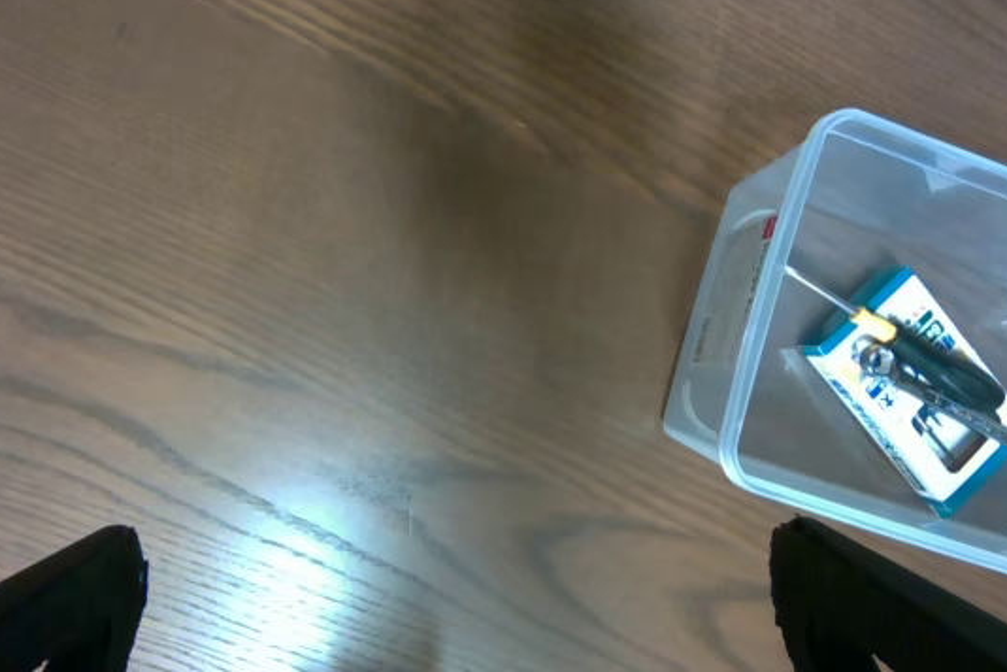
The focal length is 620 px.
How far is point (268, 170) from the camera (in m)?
0.346
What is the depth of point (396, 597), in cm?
35.1
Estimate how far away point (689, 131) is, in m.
0.379
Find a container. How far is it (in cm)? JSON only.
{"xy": [877, 199], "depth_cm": 37.9}
